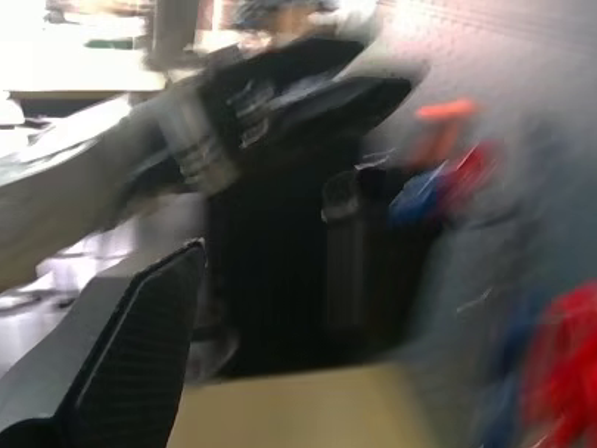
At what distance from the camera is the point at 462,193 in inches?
13.72

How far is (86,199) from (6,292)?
6.3cm

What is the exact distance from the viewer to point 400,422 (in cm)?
58.0

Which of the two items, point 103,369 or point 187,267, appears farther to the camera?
point 187,267

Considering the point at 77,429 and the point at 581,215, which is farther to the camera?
the point at 581,215

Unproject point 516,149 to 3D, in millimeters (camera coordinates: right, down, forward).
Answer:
(141, -48, 363)

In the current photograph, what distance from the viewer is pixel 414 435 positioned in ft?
1.839

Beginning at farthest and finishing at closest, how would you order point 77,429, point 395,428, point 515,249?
point 395,428, point 515,249, point 77,429

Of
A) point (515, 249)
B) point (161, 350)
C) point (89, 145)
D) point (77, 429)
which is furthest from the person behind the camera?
point (515, 249)

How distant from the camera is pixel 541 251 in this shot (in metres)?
0.341

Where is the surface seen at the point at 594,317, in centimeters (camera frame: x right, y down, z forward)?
(12.7, 4.0, 23.9)

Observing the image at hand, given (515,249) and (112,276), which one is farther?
(515,249)

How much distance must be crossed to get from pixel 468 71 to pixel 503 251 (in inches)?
5.60

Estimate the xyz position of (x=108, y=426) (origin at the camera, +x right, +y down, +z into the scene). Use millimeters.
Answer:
(-22, 24, 72)

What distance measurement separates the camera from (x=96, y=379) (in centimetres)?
7.0

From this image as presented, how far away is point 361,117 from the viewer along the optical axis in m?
0.287

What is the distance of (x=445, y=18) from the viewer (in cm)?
46.2

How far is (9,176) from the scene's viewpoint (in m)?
0.281

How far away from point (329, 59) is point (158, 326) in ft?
0.768

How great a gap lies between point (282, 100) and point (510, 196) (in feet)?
0.584

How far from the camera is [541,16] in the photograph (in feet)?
1.070

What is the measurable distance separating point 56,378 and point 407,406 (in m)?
0.576

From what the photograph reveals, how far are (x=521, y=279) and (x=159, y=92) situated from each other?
248 mm
